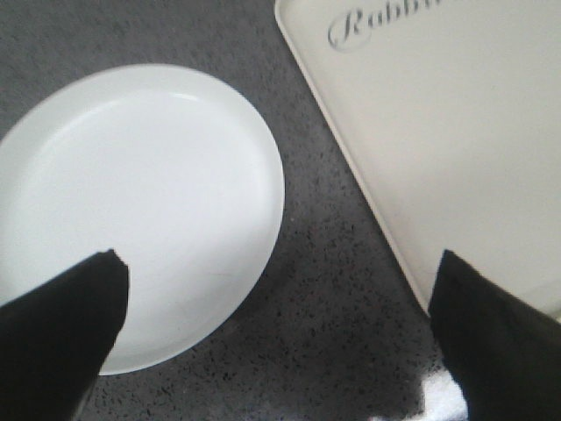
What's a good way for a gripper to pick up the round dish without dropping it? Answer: Grip it gently by the rim and keep it level as you lift.
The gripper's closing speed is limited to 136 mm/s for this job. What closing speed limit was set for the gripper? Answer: The gripper's closing speed is limited to 136 mm/s.
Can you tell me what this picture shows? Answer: It shows a round white plate and a cream-coloured board or tray with writing on it, both on a dark speckled surface, with dark gripper fingers at the bottom.
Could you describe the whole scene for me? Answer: A plain white plate sits on the left of a dark, speckled surface, and a cream-coloured flat item with rounded corners and dark lettering lies on the right. Two dark, blurry gripper fingers reach in from the lower corners. Nothing is resting on the plate.
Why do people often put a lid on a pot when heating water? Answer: A lid traps heat and steam, so the water boils sooner and less energy is wasted.
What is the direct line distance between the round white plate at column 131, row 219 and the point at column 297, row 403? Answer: approximately 140 millimetres
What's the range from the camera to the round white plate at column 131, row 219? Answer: approximately 262 millimetres
